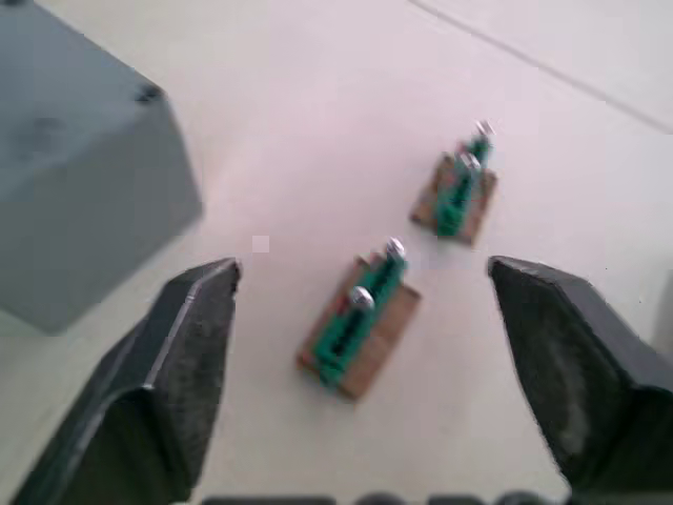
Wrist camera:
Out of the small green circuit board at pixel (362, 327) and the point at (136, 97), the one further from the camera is the small green circuit board at pixel (362, 327).
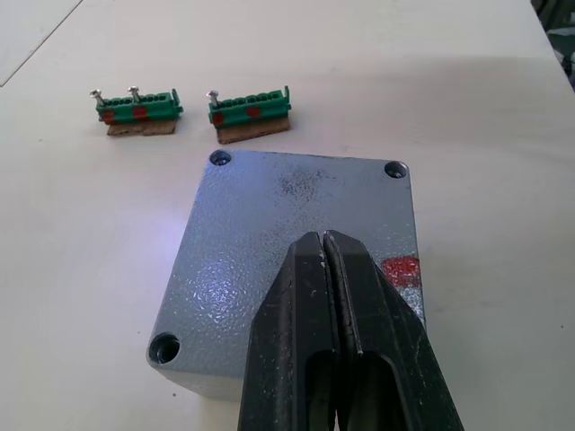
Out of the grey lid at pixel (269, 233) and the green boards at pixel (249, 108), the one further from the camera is the green boards.
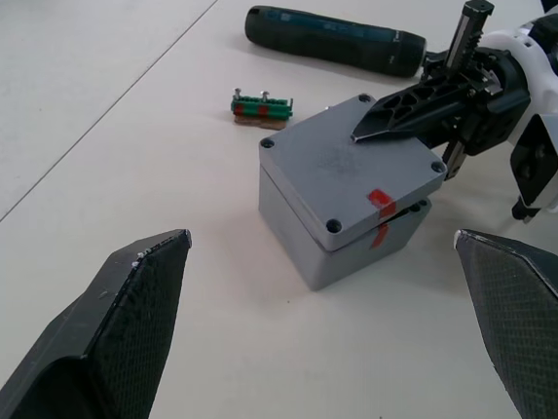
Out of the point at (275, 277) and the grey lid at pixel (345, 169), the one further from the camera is the point at (275, 277).
